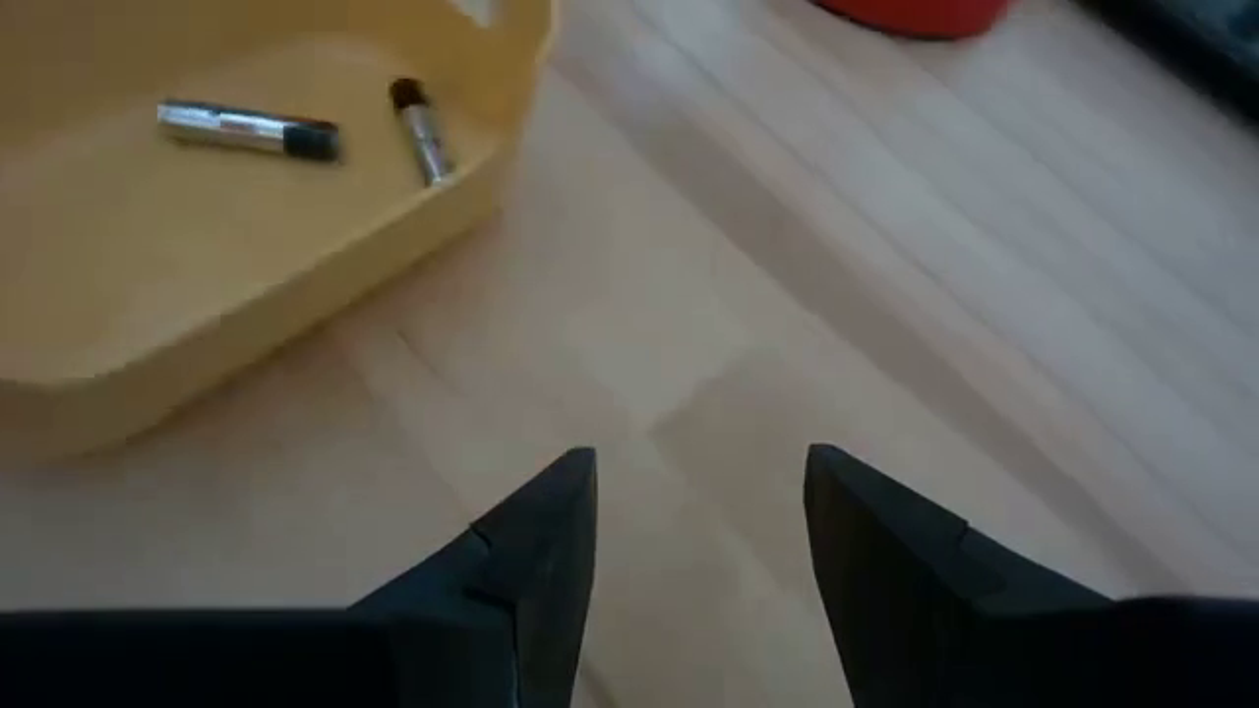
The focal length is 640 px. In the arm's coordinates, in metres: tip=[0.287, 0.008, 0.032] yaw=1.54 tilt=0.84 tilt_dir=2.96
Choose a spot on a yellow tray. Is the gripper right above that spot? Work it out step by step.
Yellow tray: at (219, 258)
Spot straight below the gripper: (644, 527)
Error right in the picture ≈ -0.109 m
Error up in the picture ≈ 0.061 m
Picture right, in the arm's axes = (cos(yaw), sin(yaw)) = (cos(1.54), sin(1.54)) = (0.031, 1.000)
Picture up, in the arm's axes = (-sin(yaw), cos(yaw)) = (-1.000, 0.031)
Move = error right * picture right + error up * picture up = -0.109 * (0.031, 1.000) + 0.061 * (-1.000, 0.031) = (-0.064, -0.107) m
New position = tip + move = (0.287, 0.008) + (-0.064, -0.107) = (0.223, -0.099) m
Distance to move = sqrt((-0.064)^2 + (-0.107)^2) = 0.125 m
Lined up (within 0.02 m)? 0.125 >= 0.02, so no
